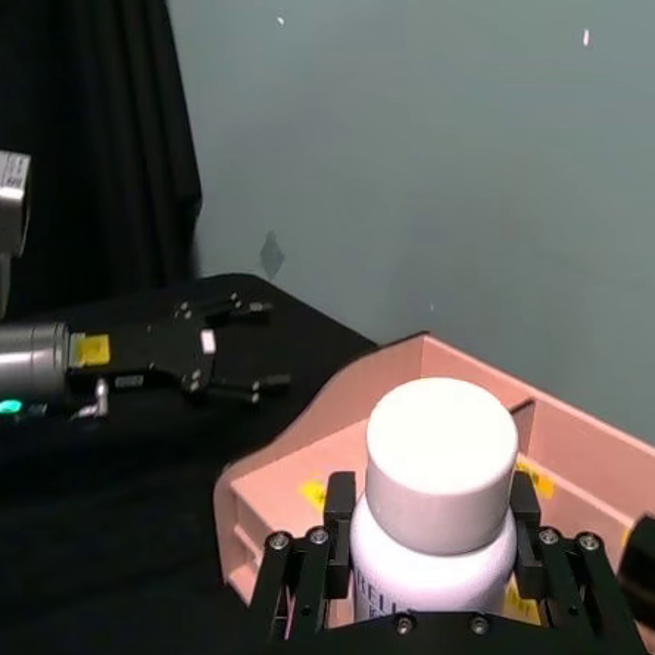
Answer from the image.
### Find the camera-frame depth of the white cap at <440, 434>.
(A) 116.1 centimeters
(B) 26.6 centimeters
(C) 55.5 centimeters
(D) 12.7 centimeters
(D)

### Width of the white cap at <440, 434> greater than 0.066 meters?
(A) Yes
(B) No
(B)

